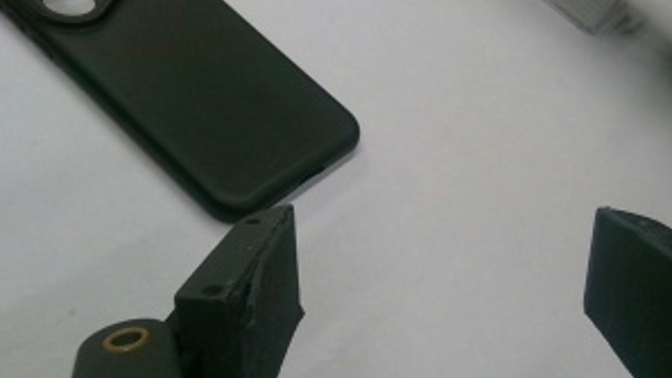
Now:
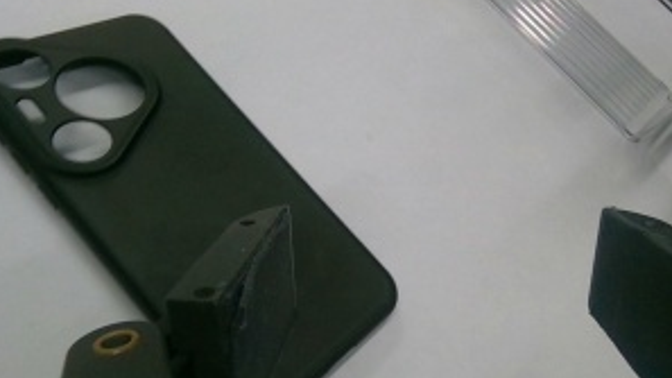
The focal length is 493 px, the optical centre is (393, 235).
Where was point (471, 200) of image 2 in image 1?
[429, 72]
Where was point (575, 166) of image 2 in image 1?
[530, 50]
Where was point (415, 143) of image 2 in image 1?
[374, 26]
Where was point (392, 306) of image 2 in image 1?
[355, 142]
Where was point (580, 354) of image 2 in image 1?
[537, 194]
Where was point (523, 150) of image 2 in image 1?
[478, 36]
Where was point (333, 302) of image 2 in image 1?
[300, 131]
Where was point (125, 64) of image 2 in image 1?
out of view
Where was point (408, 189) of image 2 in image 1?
[369, 60]
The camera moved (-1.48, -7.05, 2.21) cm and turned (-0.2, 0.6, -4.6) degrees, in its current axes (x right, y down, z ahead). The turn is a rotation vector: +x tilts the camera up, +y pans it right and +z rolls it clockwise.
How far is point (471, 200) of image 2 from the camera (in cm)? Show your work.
In image 1: (429, 72)
Lens distortion: small
Without the rotation = (429, 72) rotated by (0.2, -0.6, 4.6) degrees = (437, 73)
Shift in y = 73 − 200 = -127 px
Pixels from centre = 73 − 235 = -162 px
Depth = (focal length × move down − pixels from centre × move ahead) ÷ shift = (493 × (-7.05) − (-162) × 2.21) ÷ (-127) = (-3475.65 − (-358.02)) ÷ (-127) = -3117.63 ÷ (-127) = 24.5 cm
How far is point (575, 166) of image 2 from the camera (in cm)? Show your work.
In image 1: (530, 50)
Lens distortion: small
Without the rotation = (530, 50) rotated by (0.2, -0.6, 4.6) degrees = (539, 60)
Shift in y = 60 − 166 = -106 px
Pixels from centre = 60 − 235 = -175 px
Depth = (focal length × move down − pixels from centre × move ahead) ÷ shift = (493 × (-7.05) − (-175) × 2.21) ÷ (-106) = (-3475.65 − (-386.75)) ÷ (-106) = -3088.9 ÷ (-106) = 29.1 cm
